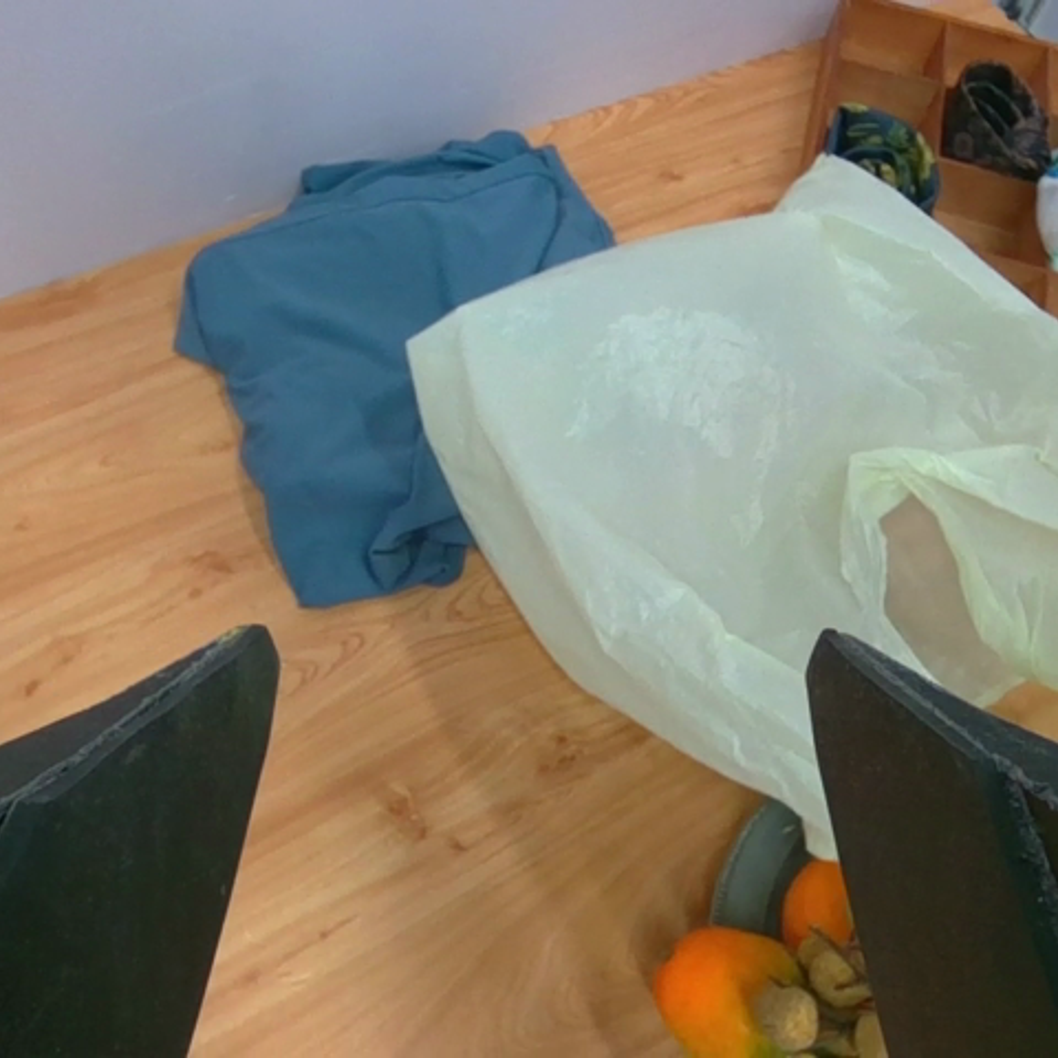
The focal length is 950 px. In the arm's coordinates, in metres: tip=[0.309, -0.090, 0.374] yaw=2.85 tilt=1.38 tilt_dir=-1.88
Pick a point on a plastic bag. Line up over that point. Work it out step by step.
Plastic bag: pixel (783, 435)
Spot straight below the gripper: (496, 926)
Gap right in the image ≈ 0.129 m
Gap up in the image ≈ 0.210 m
Image right, in the arm's axes = (cos(yaw), sin(yaw)) = (cos(2.85), sin(2.85)) = (-0.958, 0.287)
Image up, in the arm's axes = (-sin(yaw), cos(yaw)) = (-0.287, -0.958)
Move = gap right · image right + gap up · image up = 0.129 · (-0.958, 0.287) + 0.210 · (-0.287, -0.958) = (-0.184, -0.164) m
Target = tip + move = (0.309, -0.090) + (-0.184, -0.164) = (0.125, -0.254) m
Distance to move = √((-0.184)² + (-0.164)²) = 0.246 m
Lined up already (within 0.02 m)? 0.246 ≥ 0.02, so no
